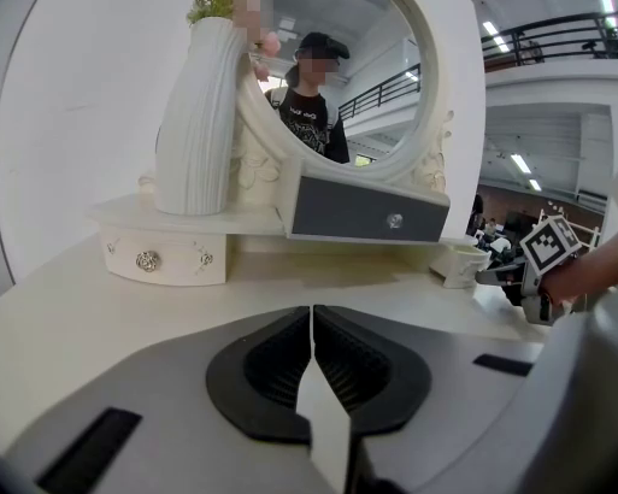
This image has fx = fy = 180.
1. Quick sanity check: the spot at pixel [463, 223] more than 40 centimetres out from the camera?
yes
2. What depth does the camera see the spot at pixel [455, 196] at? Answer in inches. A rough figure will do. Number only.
18
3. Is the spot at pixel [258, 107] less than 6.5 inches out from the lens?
no
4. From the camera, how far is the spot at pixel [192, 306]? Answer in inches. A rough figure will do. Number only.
7
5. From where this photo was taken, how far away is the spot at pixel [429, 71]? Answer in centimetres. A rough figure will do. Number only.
29
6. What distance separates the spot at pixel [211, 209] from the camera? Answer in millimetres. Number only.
193
